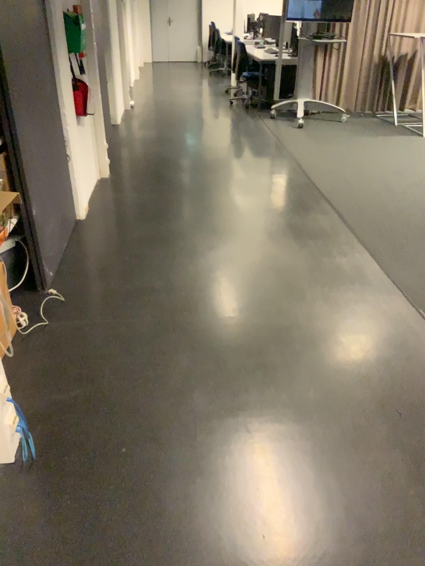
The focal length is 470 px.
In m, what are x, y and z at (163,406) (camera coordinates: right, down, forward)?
(-0.20, 0.53, 1.94)

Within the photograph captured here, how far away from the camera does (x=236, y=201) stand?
398 cm

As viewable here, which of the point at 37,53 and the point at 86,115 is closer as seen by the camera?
the point at 37,53

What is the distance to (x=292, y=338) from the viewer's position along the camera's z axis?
2.35 meters

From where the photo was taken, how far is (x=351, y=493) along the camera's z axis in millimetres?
1601

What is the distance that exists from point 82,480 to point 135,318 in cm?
98

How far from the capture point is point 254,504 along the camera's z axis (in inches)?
61.4

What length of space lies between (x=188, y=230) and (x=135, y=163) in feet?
5.88

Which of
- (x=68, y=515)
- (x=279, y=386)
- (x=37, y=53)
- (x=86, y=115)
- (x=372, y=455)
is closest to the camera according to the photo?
(x=68, y=515)

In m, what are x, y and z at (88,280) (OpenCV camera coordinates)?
(-0.73, 0.02, 2.81)

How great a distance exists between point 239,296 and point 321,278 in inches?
21.4

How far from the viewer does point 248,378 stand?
2.10 metres

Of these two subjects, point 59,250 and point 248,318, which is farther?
point 59,250

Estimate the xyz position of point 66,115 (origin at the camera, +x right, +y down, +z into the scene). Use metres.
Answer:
(-1.00, -1.12, 3.26)

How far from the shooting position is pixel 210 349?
2.27 metres

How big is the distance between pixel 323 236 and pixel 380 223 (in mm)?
538

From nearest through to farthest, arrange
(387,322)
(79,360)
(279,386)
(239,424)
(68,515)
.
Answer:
(68,515), (239,424), (279,386), (79,360), (387,322)

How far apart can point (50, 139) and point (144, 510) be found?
2.19 meters

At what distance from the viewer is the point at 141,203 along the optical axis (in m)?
3.93

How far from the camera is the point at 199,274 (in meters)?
2.90

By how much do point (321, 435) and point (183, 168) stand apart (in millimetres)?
3505

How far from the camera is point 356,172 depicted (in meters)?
4.69

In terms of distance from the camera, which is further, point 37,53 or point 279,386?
point 37,53
